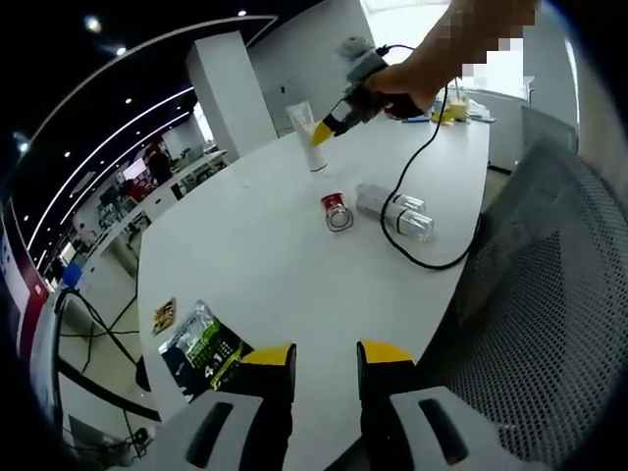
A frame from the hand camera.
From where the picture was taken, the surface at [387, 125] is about 0.787 meters away.
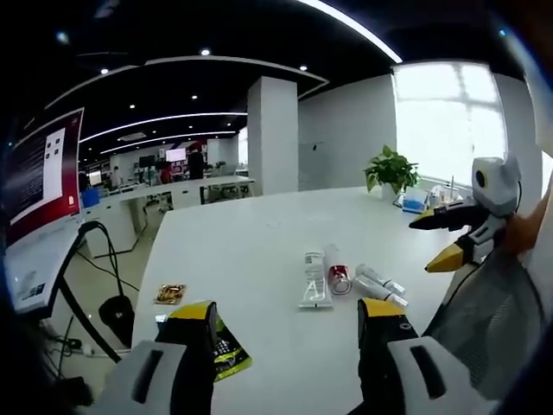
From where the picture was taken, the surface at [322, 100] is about 3.130 meters away.
